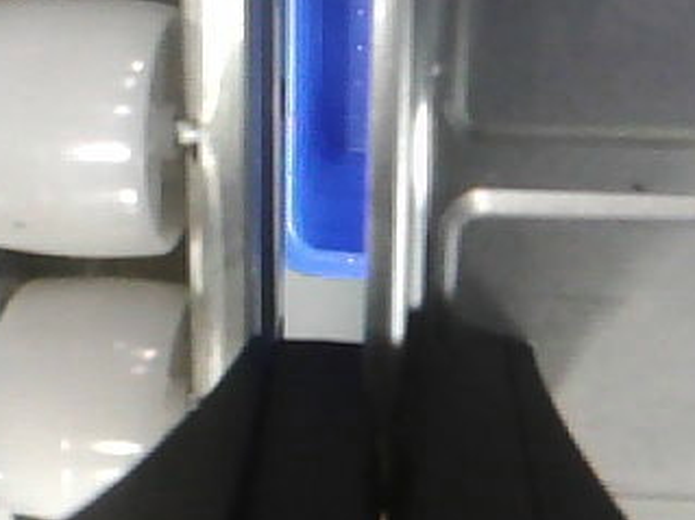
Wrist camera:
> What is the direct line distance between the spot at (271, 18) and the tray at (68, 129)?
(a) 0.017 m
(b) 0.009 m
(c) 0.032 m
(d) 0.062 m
c
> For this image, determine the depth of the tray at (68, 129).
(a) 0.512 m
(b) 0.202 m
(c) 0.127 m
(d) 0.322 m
c
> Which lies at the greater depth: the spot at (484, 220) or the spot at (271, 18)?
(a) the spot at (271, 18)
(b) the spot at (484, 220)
a
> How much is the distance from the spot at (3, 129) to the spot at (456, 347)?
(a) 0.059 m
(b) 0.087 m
a
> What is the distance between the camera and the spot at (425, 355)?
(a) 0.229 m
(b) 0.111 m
b
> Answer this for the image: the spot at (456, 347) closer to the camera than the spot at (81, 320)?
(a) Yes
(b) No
a
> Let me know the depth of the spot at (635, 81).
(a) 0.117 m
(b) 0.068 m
a
